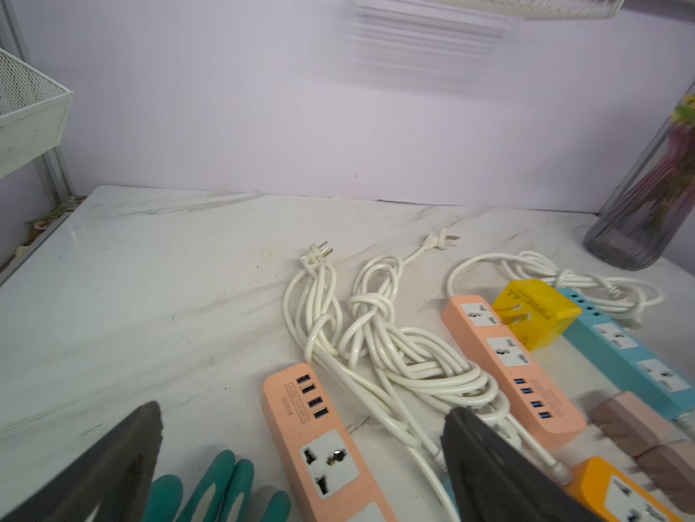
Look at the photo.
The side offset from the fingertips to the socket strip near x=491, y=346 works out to 20.6 cm to the right.
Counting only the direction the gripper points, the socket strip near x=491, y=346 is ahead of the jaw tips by 18.6 cm.
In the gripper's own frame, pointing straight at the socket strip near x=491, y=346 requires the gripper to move down.
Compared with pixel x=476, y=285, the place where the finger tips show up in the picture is lower.
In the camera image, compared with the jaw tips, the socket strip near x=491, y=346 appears higher.
